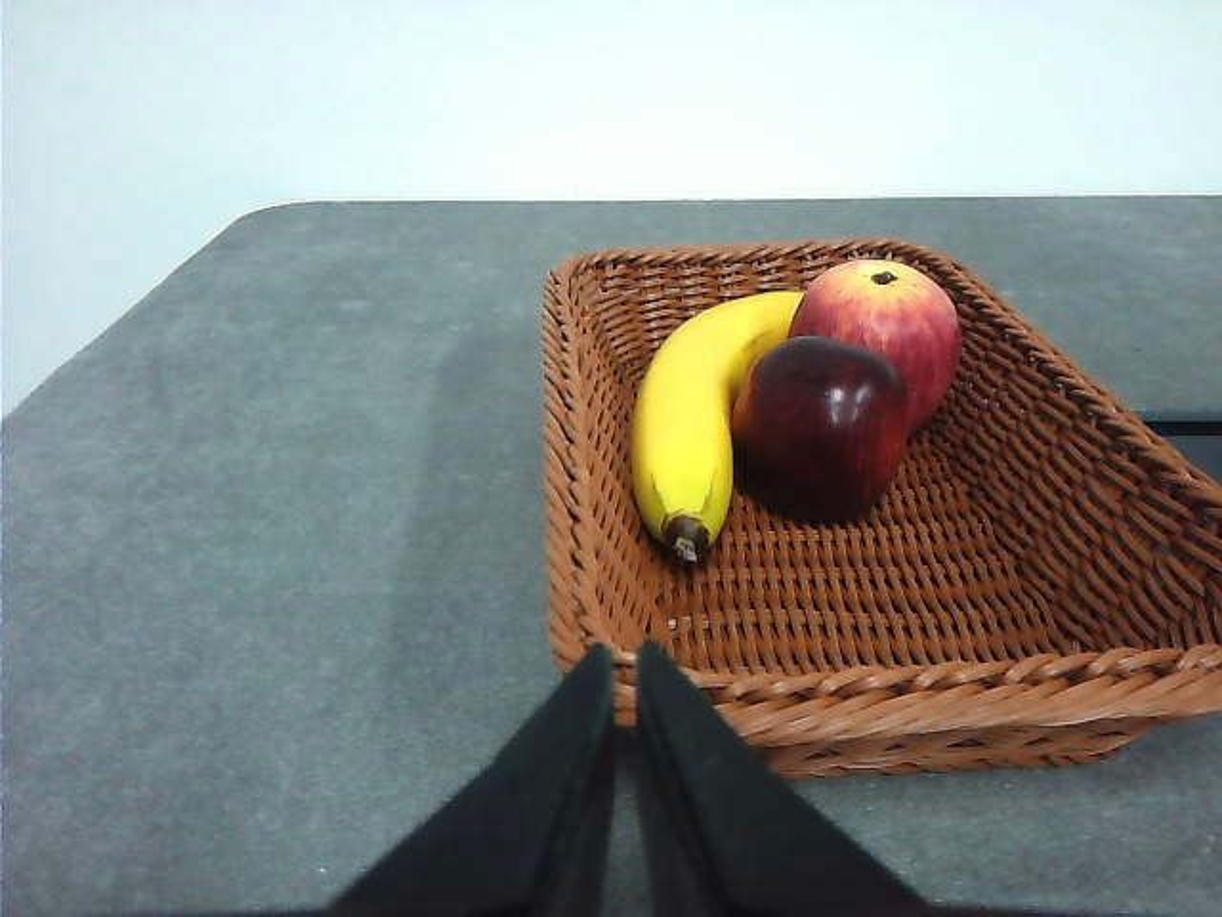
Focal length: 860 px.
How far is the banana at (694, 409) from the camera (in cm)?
33.7
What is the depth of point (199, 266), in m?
0.588
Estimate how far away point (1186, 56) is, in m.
0.653
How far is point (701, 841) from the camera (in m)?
0.075
